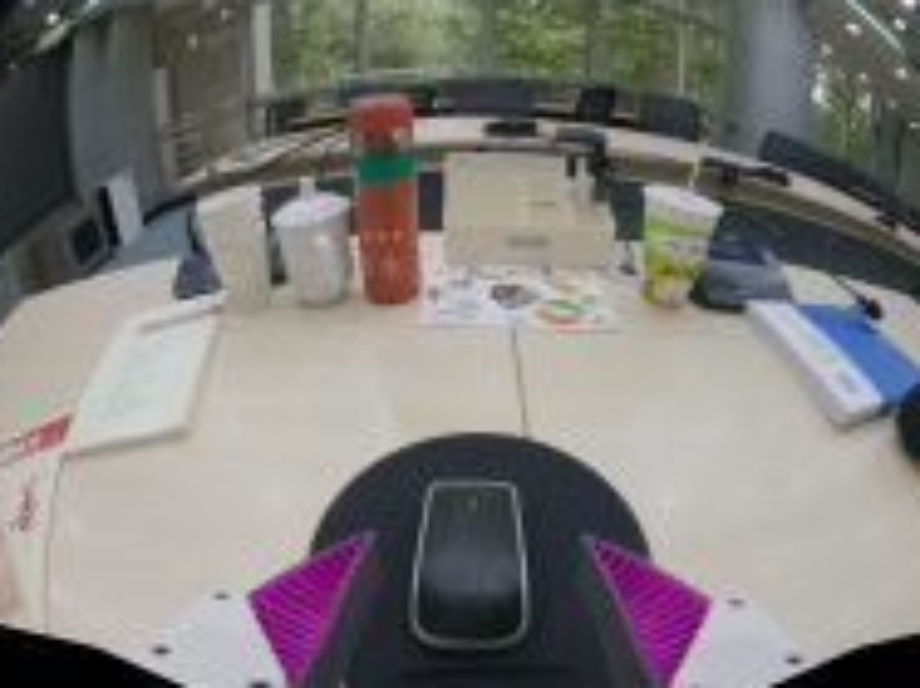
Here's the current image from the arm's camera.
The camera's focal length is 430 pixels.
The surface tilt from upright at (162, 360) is 90°.
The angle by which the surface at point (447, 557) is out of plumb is 87°.
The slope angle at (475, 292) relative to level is 0°.
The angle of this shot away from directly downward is 54°.
